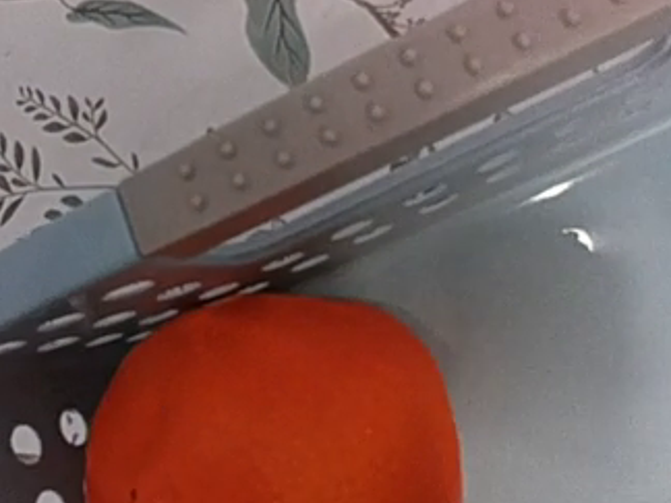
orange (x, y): 270,483
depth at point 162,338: 12.4 cm
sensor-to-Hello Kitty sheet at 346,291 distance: No Hello Kitty sheet in view
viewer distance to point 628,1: 7.3 cm
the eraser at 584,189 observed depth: No eraser visible
